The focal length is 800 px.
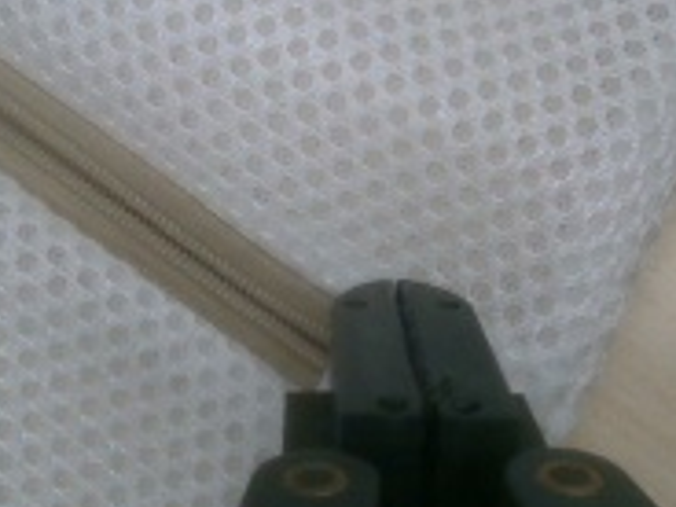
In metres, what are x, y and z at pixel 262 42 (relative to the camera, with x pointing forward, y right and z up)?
(0.099, -0.009, 0.026)

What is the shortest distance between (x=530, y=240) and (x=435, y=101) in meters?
0.020

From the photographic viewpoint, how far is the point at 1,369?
0.094 metres

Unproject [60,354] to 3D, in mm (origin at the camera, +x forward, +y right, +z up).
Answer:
(94, -33, -12)

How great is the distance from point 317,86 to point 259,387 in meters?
0.037

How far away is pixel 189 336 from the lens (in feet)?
0.314

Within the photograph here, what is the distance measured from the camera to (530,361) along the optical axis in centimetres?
9.7

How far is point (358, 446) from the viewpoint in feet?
0.247

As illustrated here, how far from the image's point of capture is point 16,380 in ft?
0.308

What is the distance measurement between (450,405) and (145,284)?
1.63 inches

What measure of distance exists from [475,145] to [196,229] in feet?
0.118

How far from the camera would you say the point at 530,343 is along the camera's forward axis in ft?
0.320

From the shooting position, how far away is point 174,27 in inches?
3.93

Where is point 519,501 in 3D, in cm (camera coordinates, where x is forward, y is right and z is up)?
(6.6, 1.5, -2.1)

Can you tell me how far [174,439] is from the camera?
0.309 feet

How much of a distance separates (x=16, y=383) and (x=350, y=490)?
0.156ft

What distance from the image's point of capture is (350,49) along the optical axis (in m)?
0.099

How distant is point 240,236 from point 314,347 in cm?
1.7
